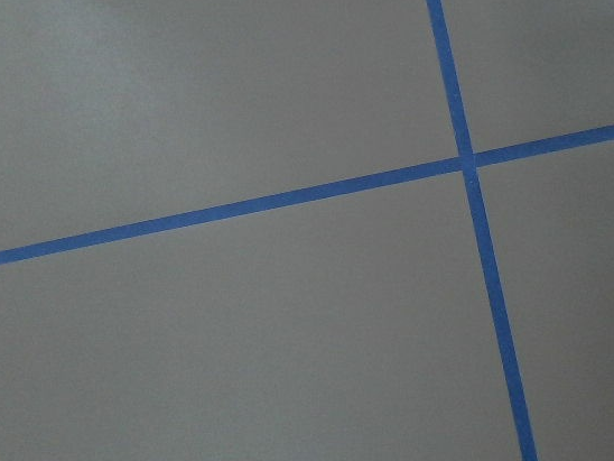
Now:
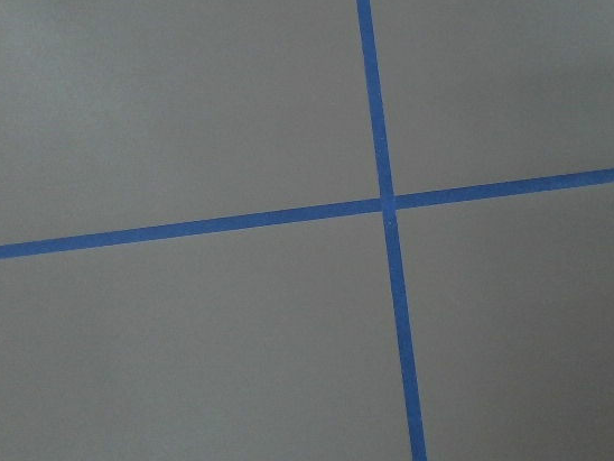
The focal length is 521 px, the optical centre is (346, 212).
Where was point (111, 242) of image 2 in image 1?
[186, 223]
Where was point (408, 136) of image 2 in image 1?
[483, 90]
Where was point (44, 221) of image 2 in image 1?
[118, 207]
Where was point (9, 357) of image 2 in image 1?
[94, 345]
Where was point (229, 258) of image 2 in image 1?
[306, 230]
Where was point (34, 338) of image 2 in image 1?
[117, 324]
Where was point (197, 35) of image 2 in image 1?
[256, 6]
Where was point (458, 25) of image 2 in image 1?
out of view
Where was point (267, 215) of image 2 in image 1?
[342, 184]
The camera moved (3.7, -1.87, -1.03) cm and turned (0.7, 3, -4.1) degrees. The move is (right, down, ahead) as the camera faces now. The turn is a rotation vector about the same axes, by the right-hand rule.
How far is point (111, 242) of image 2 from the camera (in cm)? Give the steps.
Same point in image 1: (186, 223)
Lens distortion: small
Corrected for the turn = (186, 223) rotated by (-0.7, -3, 4.1) degrees = (155, 217)
Disparity in x = 155 − 111 = 44 px
Pixels from centre = 155 − 346 = -191 px
Depth = (focal length × move right − pixels from centre × move ahead) ÷ disparity = (521 × 3.7 − (-191) × (-1.03)) ÷ 44 = (1927.7 − 196.73) ÷ 44 = 1730.97 ÷ 44 = 39.3 cm
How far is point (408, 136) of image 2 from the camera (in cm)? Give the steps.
Same point in image 1: (483, 90)
Lens distortion: small
Corrected for the turn = (483, 90) rotated by (-0.7, -3, 4.1) degrees = (462, 107)
Disparity in x = 462 − 408 = 54 px
Pixels from centre = 462 − 346 = 116 px
Depth = (focal length × move right − pixels from centre × move ahead) ÷ disparity = (521 × 3.7 − 116 × (-1.03)) ÷ 54 = (1927.7 − (-119.48)) ÷ 54 = 2047.18 ÷ 54 = 37.9 cm
